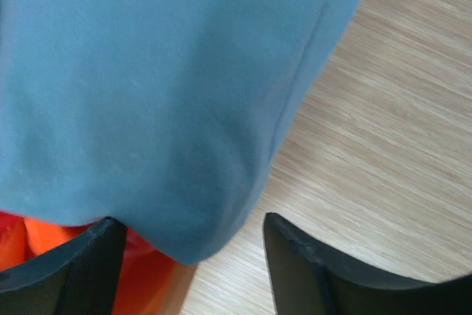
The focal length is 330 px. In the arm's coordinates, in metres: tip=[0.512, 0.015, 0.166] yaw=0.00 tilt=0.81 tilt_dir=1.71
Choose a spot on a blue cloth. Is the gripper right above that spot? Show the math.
Blue cloth: at (135, 100)
Going straight down, the gripper lands at: (197, 218)
Offset right in the image: about -0.017 m
Offset up in the image: about 0.047 m
Image right, in the arm's axes = (cos(yaw), sin(yaw)) = (cos(0.00), sin(0.00)) = (1.000, 0.000)
Image up, in the arm's axes = (-sin(yaw), cos(yaw)) = (0.000, 1.000)
Move = offset right * image right + offset up * image up = -0.017 * (1.000, 0.000) + 0.047 * (0.000, 1.000) = (-0.017, 0.047) m
Goal = tip + move = (0.512, 0.015) + (-0.017, 0.047) = (0.495, 0.062) m
Distance to move = sqrt((-0.017)^2 + 0.047^2) = 0.050 m
Lined up (within 0.02 m)? 0.050 >= 0.02, so no
